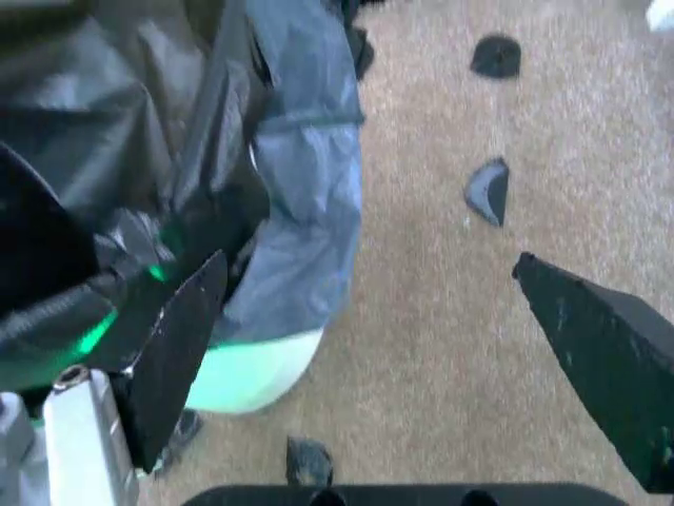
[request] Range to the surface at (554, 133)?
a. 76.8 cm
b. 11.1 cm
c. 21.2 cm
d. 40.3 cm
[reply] d
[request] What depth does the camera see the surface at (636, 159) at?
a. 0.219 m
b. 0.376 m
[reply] b
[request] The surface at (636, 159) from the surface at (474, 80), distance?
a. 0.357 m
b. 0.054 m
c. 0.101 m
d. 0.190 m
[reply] d
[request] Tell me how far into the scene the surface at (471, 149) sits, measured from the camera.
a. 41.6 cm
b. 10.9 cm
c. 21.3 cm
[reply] a
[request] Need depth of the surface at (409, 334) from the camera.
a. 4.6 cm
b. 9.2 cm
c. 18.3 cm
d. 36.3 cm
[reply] d
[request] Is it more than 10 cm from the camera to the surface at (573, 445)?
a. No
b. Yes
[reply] b
